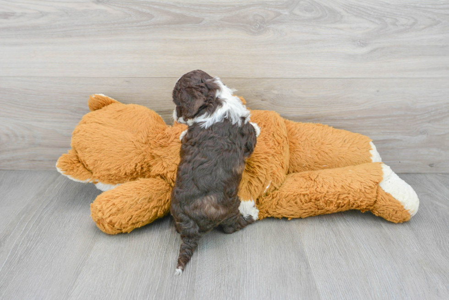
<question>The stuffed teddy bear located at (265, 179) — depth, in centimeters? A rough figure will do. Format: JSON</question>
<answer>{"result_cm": 79}</answer>
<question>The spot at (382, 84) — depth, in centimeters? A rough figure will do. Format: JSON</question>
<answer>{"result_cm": 90}</answer>
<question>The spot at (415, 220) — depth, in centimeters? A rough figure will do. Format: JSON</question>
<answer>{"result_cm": 81}</answer>
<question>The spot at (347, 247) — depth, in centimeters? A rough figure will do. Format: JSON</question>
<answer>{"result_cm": 74}</answer>
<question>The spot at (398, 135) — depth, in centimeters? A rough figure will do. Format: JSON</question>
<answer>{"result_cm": 95}</answer>
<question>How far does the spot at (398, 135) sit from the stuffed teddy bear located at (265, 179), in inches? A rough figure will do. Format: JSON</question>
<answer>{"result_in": 14}</answer>
